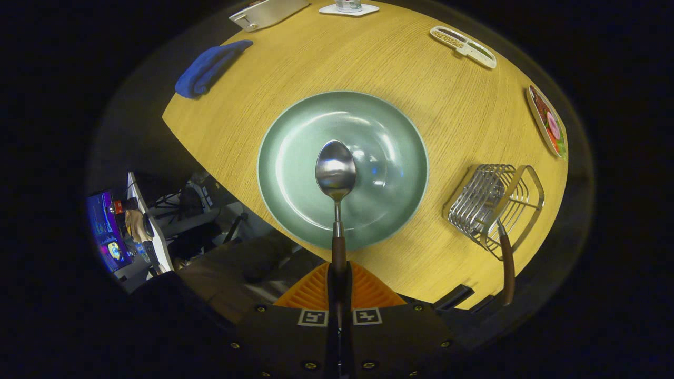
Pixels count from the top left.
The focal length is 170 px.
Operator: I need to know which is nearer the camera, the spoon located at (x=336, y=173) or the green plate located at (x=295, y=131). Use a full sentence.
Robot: Of the spoon located at (x=336, y=173) and the green plate located at (x=295, y=131), the lower depth value goes to the spoon.
